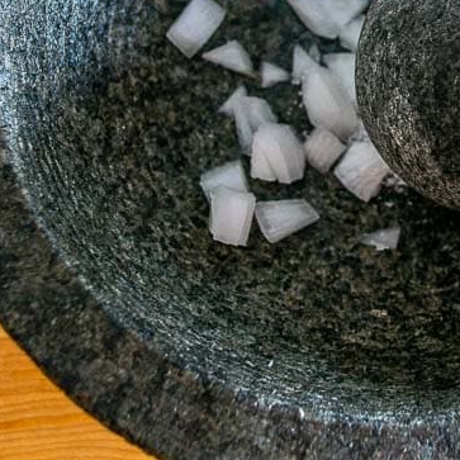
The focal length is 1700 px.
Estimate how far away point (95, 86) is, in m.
0.409
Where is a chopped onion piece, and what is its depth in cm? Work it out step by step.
Position in the image: (327, 9)
Endpoints: (295, 13), (366, 4)
Apparent size = √((366 − 295)² + (13 − 4)²) = 72 px
Physical size ≈ 1.9 cm
Depth = focal length × physical size ÷ apparent size = 1700 × 1.9 ÷ 72 = 44.9 cm
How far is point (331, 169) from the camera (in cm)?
43.0
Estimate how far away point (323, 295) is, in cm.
40.7
